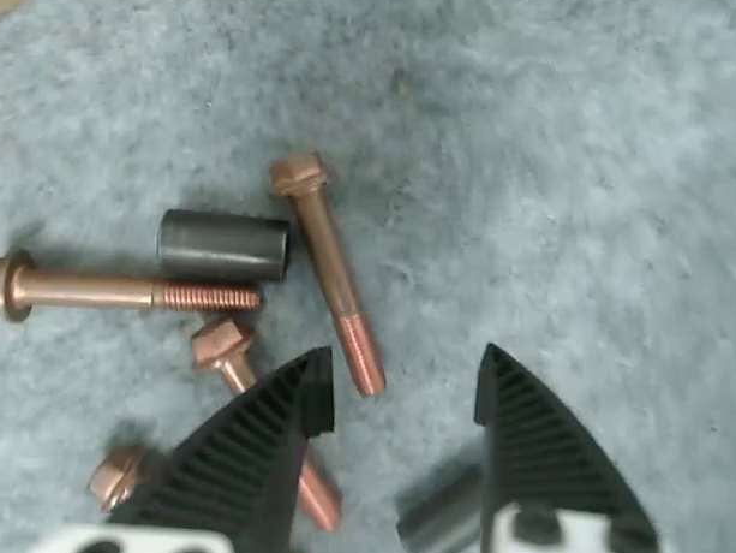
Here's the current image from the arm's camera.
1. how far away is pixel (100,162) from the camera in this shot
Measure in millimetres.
The depth is 157 millimetres.
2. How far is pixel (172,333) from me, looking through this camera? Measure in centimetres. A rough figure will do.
The depth is 17 centimetres.
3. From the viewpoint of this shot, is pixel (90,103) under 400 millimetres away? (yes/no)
Yes.
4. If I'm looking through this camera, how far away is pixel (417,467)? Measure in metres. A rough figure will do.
Estimated at 0.18 metres.
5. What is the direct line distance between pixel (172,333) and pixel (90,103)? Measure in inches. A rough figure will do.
Straight line: 3 inches.
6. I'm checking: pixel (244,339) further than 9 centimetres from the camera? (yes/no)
Yes.
